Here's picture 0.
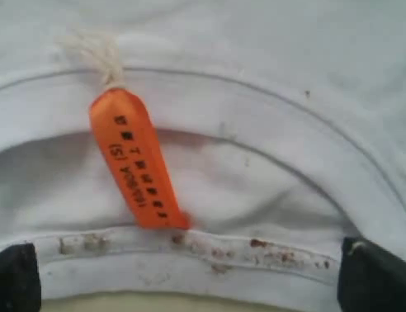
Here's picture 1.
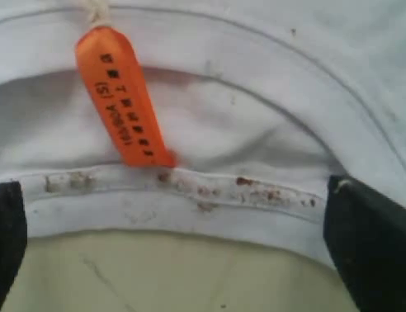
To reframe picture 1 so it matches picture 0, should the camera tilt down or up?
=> Up
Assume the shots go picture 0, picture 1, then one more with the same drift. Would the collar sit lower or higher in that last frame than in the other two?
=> Higher
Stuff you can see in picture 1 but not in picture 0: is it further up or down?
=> Down
